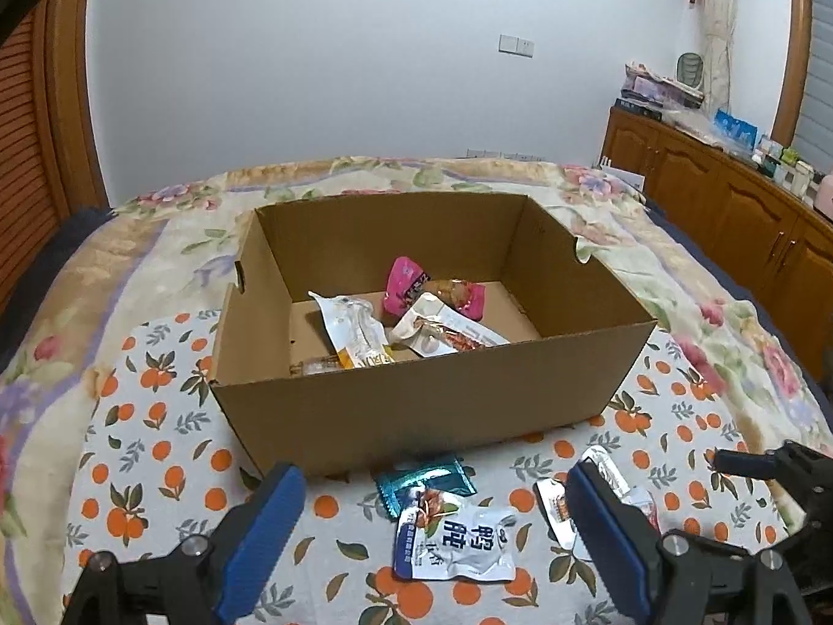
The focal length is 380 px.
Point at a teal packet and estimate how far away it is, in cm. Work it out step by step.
Location: (445, 474)
Edges: (380, 499), (465, 472)
Size in pixels = √((465 - 380)² + (499 - 472)²) = 89 px
Physical size ≈ 6.8 cm
Depth = focal length × physical size / size in pixels = 380 × 6.8 / 89 = 29.0 cm
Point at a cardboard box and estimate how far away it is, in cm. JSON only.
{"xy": [326, 408], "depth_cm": 21.1}
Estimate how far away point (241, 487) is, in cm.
26.0
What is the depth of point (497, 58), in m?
1.267
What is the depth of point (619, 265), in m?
0.619
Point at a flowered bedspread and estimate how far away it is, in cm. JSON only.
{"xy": [714, 380], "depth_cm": 41.7}
